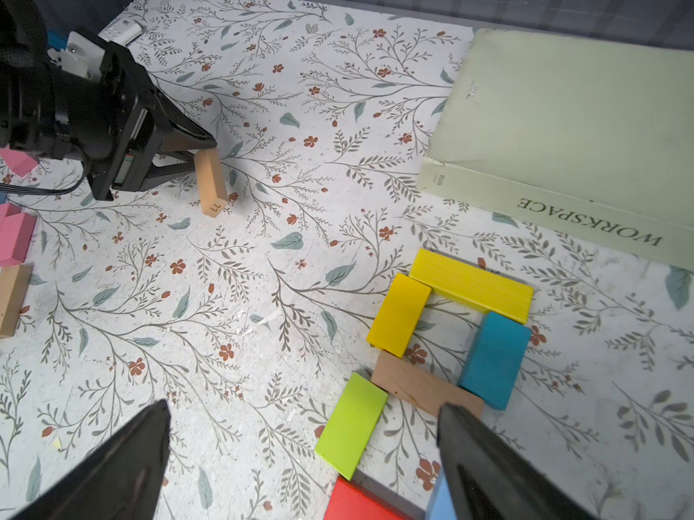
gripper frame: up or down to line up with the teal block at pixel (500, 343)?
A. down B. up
A
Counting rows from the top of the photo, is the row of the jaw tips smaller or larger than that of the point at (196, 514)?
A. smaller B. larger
A
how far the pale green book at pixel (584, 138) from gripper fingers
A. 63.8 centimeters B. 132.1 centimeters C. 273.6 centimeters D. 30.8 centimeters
D
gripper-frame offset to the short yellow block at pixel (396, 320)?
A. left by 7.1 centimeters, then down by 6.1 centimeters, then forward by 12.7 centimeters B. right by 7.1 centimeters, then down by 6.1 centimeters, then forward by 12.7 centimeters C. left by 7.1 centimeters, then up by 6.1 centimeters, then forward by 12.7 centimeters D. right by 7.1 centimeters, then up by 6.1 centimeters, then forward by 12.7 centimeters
B
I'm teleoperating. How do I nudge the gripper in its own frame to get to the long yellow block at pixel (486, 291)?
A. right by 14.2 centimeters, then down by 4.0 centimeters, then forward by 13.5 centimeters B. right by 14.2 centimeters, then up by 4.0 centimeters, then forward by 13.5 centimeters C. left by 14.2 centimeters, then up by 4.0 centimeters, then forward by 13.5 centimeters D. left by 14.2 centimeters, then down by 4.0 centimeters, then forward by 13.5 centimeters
A
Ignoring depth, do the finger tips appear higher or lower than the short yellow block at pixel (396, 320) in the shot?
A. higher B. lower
B
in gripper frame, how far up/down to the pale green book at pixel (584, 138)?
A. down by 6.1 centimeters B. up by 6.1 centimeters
B
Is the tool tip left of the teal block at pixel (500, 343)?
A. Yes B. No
A
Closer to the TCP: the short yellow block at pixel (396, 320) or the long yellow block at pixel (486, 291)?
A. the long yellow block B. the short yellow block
B
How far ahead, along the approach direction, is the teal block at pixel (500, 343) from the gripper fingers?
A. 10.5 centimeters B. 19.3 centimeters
A
